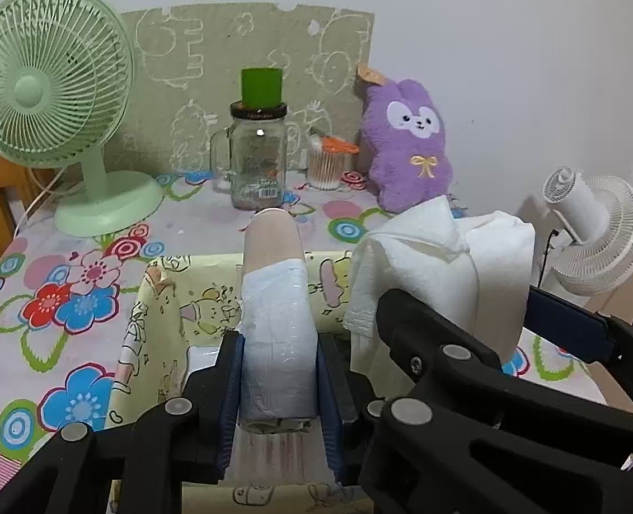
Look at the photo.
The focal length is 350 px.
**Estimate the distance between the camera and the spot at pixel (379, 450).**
about 0.055 m

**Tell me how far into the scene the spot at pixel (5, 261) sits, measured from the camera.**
about 0.317 m

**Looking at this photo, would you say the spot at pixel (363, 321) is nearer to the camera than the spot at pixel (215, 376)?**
no

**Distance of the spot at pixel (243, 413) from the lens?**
about 0.100 m

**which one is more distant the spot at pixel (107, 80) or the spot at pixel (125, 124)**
the spot at pixel (125, 124)

